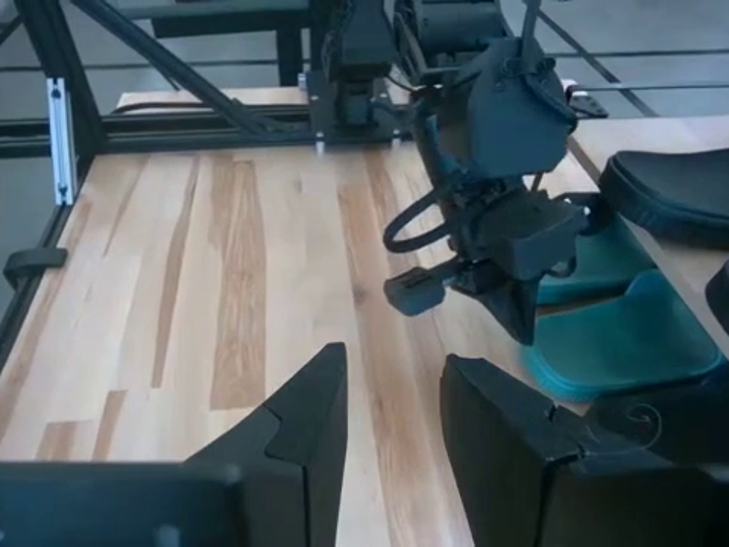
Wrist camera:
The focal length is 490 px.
From where this photo was taken, how far away is point (x=617, y=61) in centimetres?
Answer: It's 301.4 cm away.
Point (x=374, y=126) closer than 50 cm to the lens? Return a boolean.
Answer: False
Estimate the distance that separates point (x=617, y=61) and point (x=462, y=306). Report lengths in centimetres.
Answer: Straight line: 317.1 cm.
Depth estimate for point (x=418, y=300), please. Report lengths in centimetres.
Answer: Close to 37.1 cm.
How far is point (x=462, y=306) from me, looking through this camera in centimetres?
Answer: Approximately 50.2 cm.
